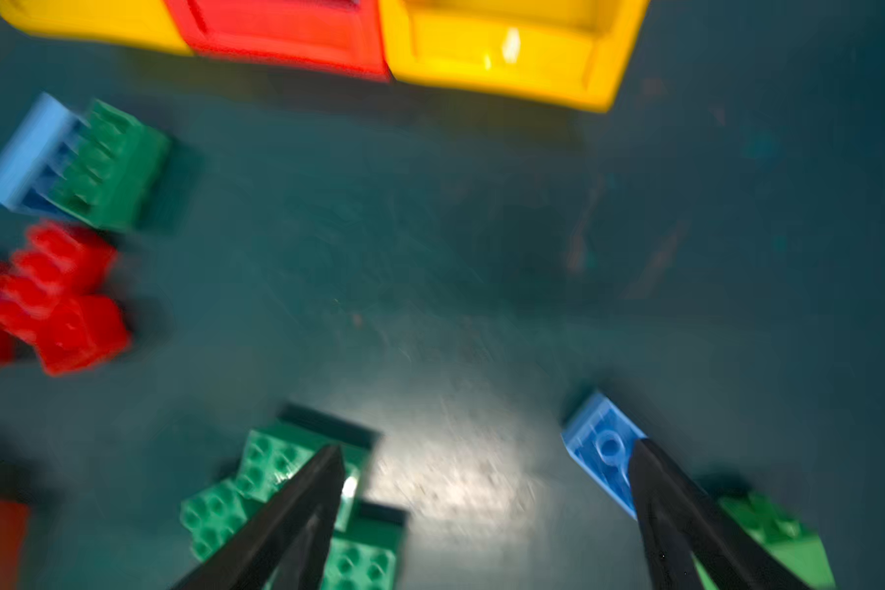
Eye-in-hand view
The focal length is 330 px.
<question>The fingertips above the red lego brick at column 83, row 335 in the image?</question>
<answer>No.</answer>
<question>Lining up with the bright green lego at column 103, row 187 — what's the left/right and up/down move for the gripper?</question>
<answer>Move 21.7 centimetres left and 4.3 centimetres up.</answer>
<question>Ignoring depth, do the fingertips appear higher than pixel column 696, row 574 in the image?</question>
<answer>Yes.</answer>
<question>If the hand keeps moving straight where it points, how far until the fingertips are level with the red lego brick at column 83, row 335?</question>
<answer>Something like 9.5 centimetres.</answer>
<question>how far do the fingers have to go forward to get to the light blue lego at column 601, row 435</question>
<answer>5.4 centimetres from the fingertips.</answer>
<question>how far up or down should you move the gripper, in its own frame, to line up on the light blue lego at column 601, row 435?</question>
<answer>Go 5.6 centimetres down.</answer>
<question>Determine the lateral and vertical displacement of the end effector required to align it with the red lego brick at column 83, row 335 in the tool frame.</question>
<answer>It's 22.0 centimetres left and 2.6 centimetres down in the gripper's frame.</answer>
